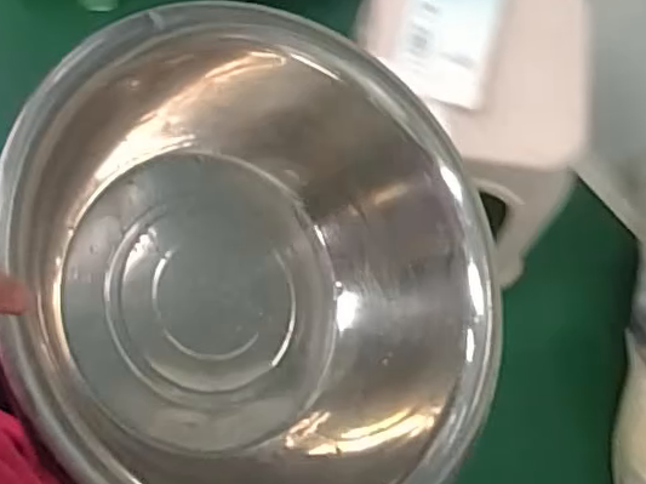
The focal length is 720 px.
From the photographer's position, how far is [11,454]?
376mm

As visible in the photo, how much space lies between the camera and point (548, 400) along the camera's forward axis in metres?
1.379

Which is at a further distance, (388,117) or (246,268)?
(246,268)

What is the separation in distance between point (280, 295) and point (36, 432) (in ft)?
0.964

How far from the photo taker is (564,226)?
1.438m

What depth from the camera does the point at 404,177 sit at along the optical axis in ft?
2.097

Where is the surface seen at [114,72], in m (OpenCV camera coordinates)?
(-0.151, -0.122, 0.514)

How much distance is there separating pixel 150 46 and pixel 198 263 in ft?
0.702

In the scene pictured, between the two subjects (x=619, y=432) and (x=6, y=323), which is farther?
(x=619, y=432)

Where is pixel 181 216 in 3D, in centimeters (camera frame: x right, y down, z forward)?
(-13.1, -2.4, 66.2)

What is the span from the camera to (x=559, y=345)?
1398mm

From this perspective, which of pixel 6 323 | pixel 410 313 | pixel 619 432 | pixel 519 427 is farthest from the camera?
pixel 519 427

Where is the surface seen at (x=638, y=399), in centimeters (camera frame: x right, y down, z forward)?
(48.8, 24.4, 115.7)

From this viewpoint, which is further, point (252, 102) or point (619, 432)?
point (619, 432)

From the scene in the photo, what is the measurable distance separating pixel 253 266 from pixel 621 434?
802 mm

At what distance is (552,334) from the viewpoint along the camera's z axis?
1.422m

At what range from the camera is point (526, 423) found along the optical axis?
137.1 centimetres

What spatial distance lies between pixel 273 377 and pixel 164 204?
0.607 ft

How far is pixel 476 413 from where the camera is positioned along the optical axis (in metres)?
0.594

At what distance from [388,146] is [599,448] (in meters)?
0.915

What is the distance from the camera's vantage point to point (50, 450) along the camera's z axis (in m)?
0.420

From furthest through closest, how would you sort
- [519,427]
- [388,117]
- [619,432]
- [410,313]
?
1. [519,427]
2. [619,432]
3. [410,313]
4. [388,117]

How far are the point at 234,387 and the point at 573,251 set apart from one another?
974mm
